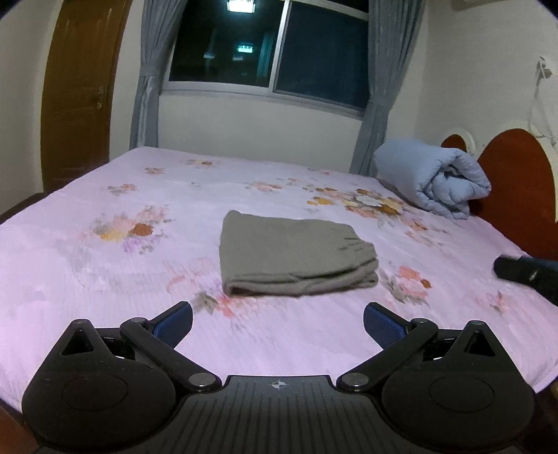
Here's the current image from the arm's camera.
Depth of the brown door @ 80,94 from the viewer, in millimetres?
1369 mm

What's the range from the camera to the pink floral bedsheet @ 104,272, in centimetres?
37.3 cm

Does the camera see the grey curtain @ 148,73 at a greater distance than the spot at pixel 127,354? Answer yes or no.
yes

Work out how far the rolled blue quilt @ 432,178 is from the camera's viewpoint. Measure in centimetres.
100.5 cm

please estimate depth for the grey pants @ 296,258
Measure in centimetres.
44.4 cm

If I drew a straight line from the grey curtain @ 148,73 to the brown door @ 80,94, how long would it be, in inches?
27.1 in

